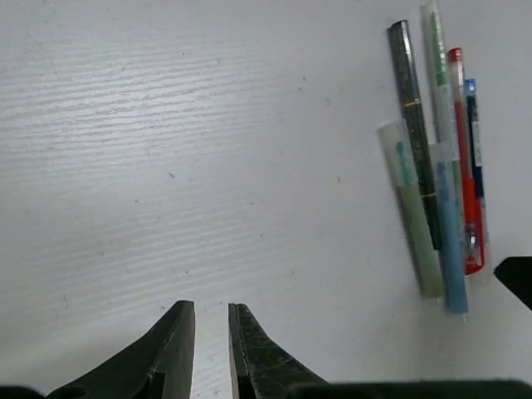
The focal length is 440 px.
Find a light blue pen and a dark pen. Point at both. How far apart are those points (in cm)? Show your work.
Light blue pen: at (451, 254), depth: about 28.2 cm
Dark pen: at (399, 41), depth: about 25.8 cm
Difference across the image: about 13.4 cm
Depth difference = 28.2 - 25.8 = 2.4 cm
Distance = sqrt(difference across the image^2 + depth difference^2) = sqrt(13.4^2 + 2.4^2) = 13.6 cm
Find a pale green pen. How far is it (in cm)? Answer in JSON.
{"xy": [443, 112], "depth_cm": 27.5}
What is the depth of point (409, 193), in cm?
26.8
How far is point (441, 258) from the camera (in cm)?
28.7
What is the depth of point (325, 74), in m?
0.241
